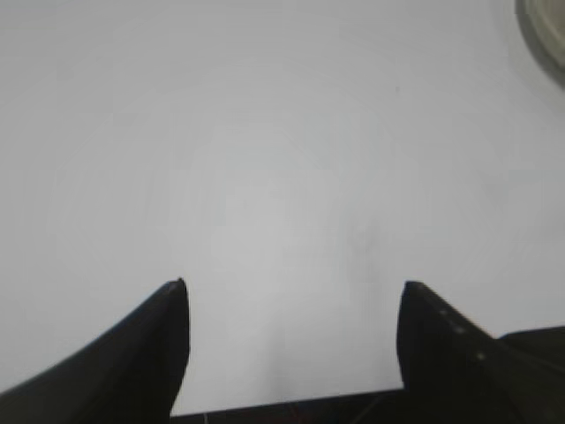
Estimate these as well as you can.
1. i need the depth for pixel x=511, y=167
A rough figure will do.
32 cm
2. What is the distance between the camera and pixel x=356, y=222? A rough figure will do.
31 cm
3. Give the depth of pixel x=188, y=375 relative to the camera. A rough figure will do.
28 cm
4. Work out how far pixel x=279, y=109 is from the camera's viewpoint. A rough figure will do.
34 cm
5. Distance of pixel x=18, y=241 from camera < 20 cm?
no
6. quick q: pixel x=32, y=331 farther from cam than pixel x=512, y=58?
no
